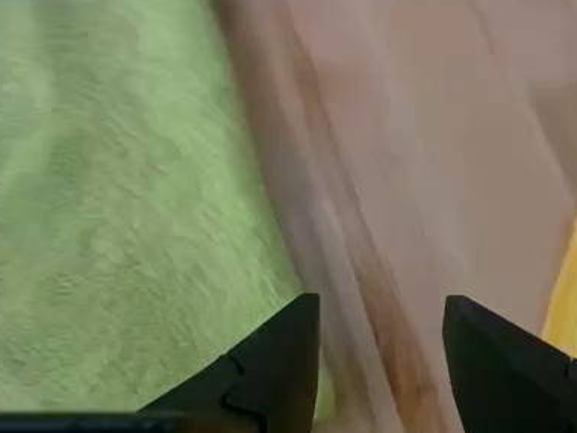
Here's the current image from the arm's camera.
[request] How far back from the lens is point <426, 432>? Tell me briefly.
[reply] Its depth is about 6.6 inches.
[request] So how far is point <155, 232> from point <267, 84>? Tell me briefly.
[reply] Straight line: 3.2 inches.
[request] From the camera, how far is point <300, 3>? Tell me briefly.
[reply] 9.2 inches or so.
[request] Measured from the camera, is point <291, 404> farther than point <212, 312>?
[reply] no
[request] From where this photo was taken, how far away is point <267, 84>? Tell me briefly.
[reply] The camera is 8.8 inches from point <267, 84>.
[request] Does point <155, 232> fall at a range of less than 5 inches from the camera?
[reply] no
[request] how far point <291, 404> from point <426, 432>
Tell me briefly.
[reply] About 4.6 inches apart.
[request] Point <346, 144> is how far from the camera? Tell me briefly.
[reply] That's 8.2 inches.
